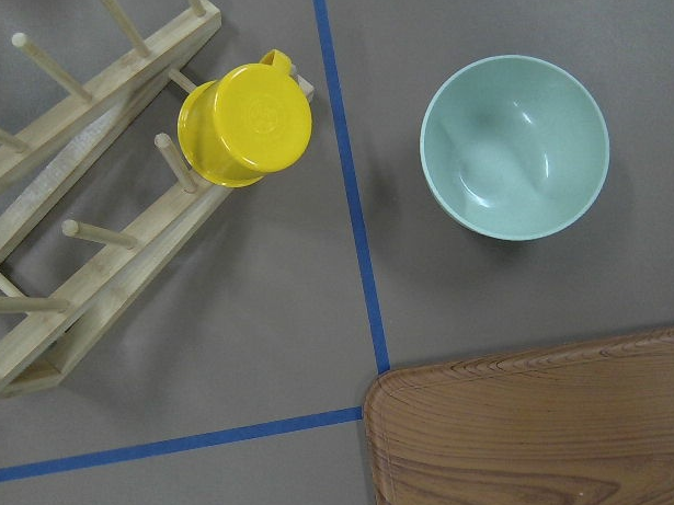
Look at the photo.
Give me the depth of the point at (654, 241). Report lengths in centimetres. ~41.0 centimetres
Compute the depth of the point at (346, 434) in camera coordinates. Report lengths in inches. ~15.5 inches
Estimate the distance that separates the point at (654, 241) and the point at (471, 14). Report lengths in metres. ~0.241 metres
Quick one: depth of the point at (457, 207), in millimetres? ~389 millimetres
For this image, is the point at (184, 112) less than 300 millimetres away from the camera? no
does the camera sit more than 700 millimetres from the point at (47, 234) no
